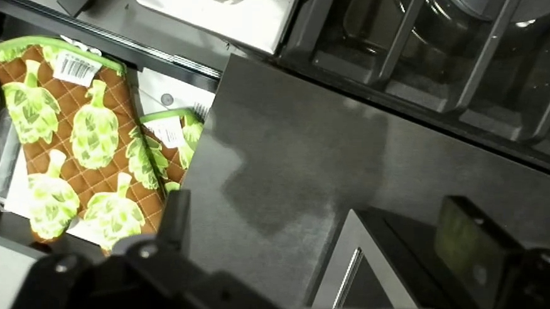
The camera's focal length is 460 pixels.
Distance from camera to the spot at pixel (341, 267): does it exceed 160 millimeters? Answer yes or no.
Yes

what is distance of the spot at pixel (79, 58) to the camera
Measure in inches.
19.4 inches

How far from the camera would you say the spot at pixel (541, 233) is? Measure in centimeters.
44.6 centimeters

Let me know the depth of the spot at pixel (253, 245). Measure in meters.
0.444 meters

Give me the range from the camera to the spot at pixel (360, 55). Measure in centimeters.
34.8 centimeters

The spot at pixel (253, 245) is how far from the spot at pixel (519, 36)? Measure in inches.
11.1 inches

